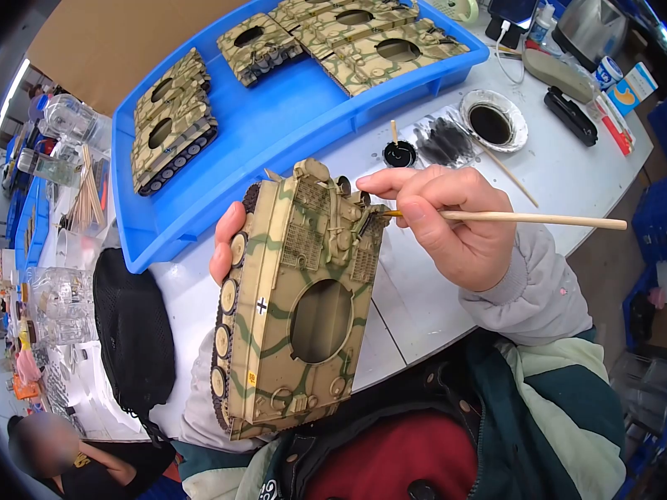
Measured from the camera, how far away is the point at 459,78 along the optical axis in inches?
10.29

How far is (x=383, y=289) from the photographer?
27.4 centimetres

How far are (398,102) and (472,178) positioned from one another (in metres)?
0.23

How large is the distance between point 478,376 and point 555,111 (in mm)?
395

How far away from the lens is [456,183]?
114 millimetres

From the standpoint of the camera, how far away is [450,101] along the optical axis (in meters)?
0.28

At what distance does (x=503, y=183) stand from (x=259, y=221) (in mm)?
282

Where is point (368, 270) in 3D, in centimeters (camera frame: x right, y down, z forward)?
(2.5, 1.5, 18.2)

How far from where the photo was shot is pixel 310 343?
19.6 cm

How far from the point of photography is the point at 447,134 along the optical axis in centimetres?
26.7

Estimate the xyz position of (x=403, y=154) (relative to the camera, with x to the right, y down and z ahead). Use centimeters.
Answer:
(7.4, -10.3, 25.5)

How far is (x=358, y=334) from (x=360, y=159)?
203mm

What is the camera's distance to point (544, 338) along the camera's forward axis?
0.19 metres

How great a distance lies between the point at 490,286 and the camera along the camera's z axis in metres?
0.16

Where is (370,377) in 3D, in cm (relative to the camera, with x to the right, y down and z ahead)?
(4.1, 14.7, 26.6)

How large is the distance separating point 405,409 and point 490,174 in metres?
0.27

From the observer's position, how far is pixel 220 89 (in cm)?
33.5

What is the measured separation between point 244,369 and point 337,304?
0.281 ft
